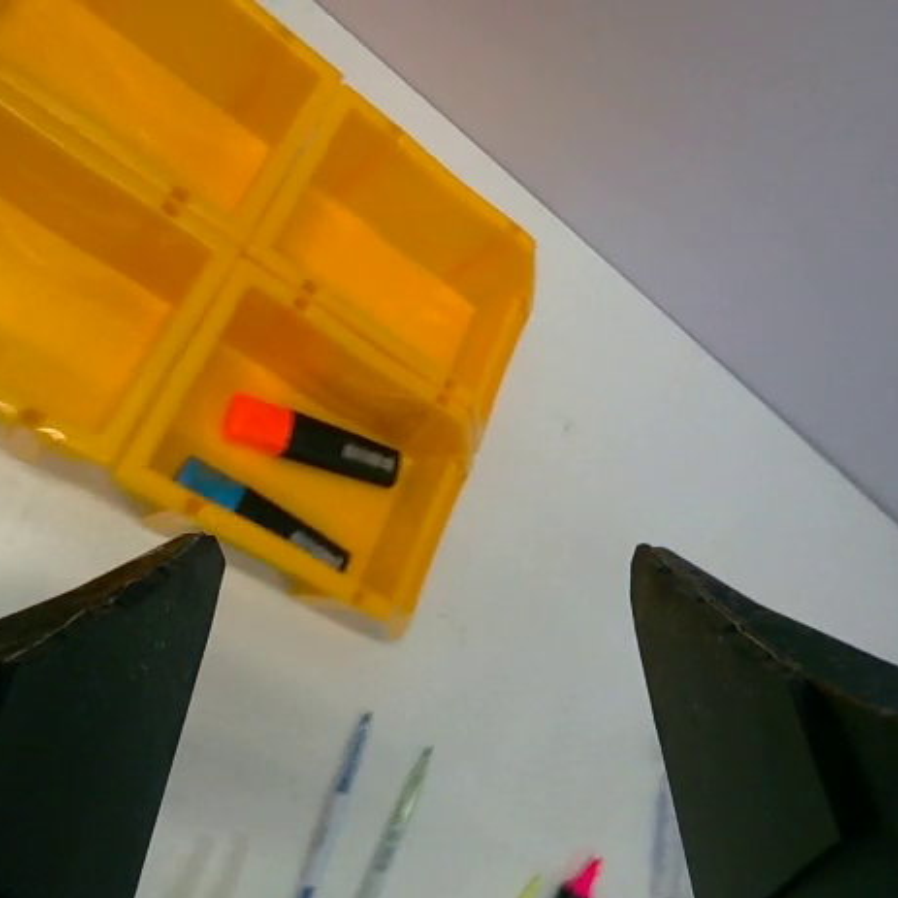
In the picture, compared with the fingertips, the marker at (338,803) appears lower.
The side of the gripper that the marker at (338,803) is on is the left.
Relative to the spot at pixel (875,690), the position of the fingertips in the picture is higher.
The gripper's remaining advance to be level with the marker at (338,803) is 4 cm.
